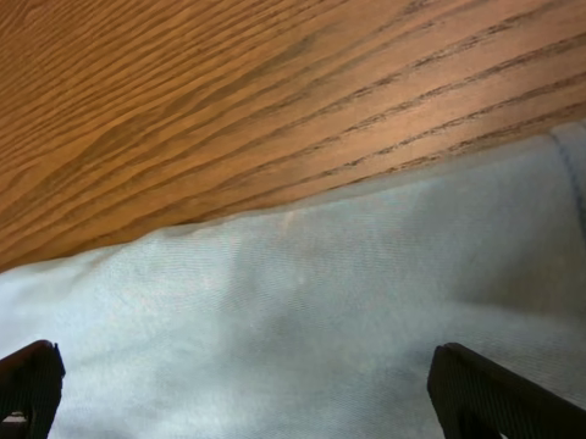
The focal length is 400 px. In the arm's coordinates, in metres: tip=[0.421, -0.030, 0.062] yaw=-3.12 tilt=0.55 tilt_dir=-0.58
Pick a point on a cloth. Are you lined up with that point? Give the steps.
Cloth: pixel (253, 324)
Going straight down, the gripper lands at: (322, 289)
Gap right in the picture ~ -0.029 m
Gap up in the picture ~ -0.020 m
Picture right, in the arm's axes = (cos(yaw), sin(yaw)) = (cos(-3.12), sin(-3.12)) = (-1.000, -0.022)
Picture up, in the arm's axes = (-sin(yaw), cos(yaw)) = (0.022, -1.000)
Move = gap right * picture right + gap up * picture up = -0.029 * (-1.000, -0.022) + (-0.020) * (0.022, -1.000) = (0.029, 0.021) m
Target = tip + move = (0.421, -0.030) + (0.029, 0.021) = (0.450, -0.009) m
Distance to move = sqrt(0.029**2 + 0.021**2) = 0.036 m
Lined up (within 0.02 m)? 0.036 >= 0.02, so no
